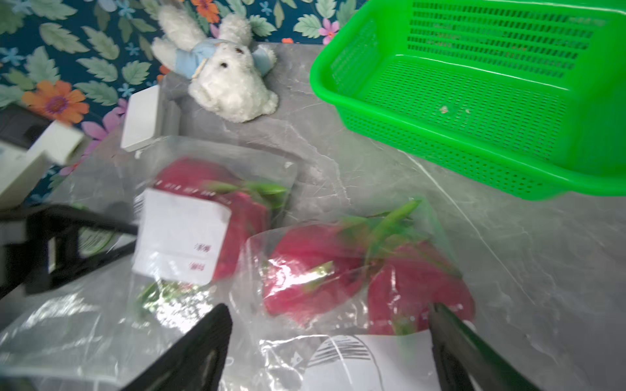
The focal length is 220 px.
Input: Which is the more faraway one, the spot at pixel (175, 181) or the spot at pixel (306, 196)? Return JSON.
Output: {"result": "spot at pixel (306, 196)"}
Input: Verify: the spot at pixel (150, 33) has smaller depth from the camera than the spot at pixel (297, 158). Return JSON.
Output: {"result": false}
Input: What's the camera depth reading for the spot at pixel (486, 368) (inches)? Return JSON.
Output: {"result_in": 2.5}
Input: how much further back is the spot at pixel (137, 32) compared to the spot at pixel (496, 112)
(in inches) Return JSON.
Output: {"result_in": 9.8}
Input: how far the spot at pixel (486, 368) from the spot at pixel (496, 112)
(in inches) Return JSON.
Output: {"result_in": 14.9}
